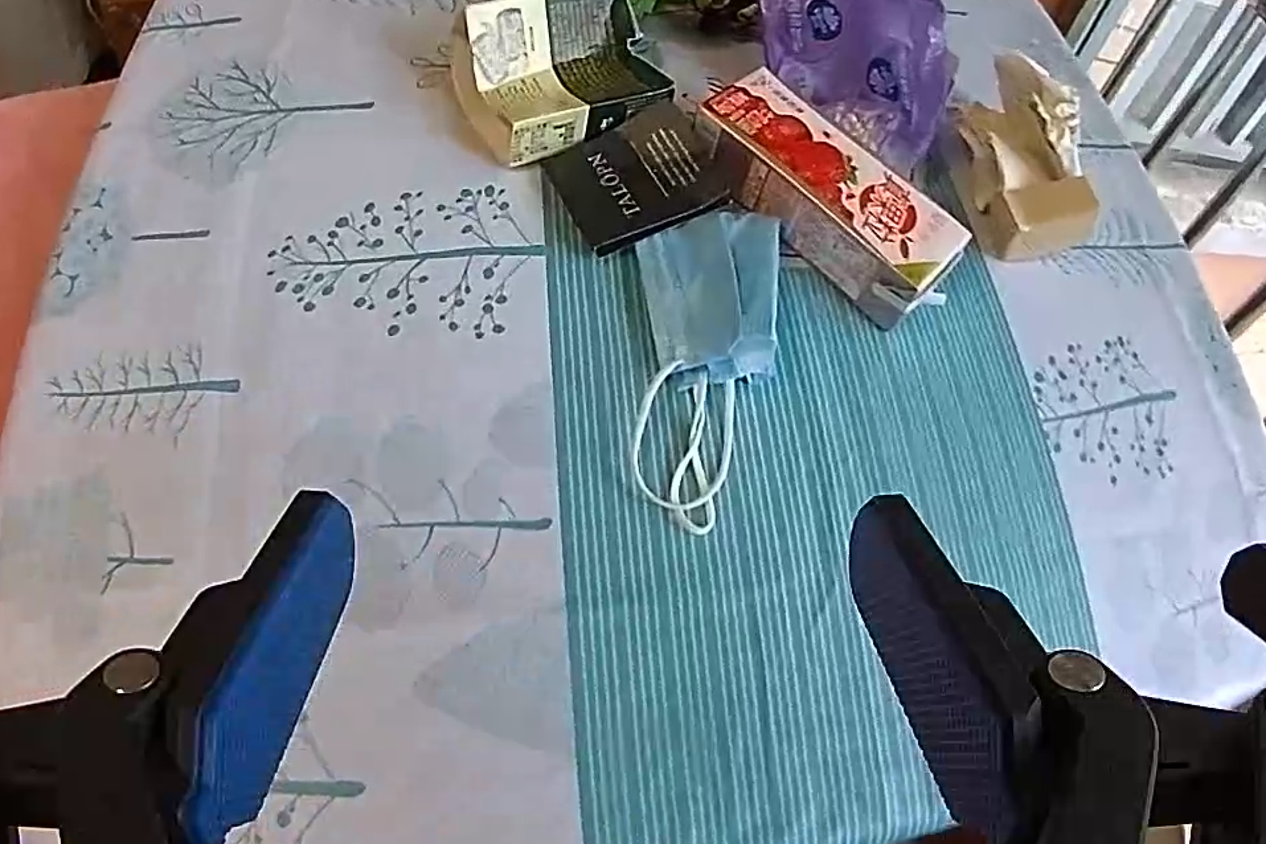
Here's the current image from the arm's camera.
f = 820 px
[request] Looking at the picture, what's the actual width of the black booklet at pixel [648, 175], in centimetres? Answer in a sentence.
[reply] The breadth of the black booklet at pixel [648, 175] is about 8.4 cm.
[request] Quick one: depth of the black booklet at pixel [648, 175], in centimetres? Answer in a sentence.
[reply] The camera sees the black booklet at pixel [648, 175] at a depth of 38.8 cm.
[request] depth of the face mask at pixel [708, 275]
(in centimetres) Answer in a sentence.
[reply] The distance from the camera to the face mask at pixel [708, 275] is 35.7 cm.
